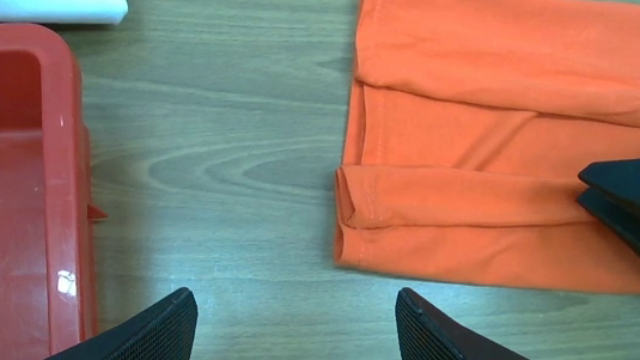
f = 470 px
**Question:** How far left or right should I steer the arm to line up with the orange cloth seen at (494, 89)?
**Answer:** right: 0.13 metres

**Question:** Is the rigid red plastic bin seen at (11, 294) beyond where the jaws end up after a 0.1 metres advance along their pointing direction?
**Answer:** no

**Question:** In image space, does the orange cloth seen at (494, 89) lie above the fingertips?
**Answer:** yes

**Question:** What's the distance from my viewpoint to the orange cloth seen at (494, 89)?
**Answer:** 0.31 metres

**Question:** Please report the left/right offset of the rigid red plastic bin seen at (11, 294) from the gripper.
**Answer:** left: 0.16 metres

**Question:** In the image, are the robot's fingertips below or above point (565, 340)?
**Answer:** above

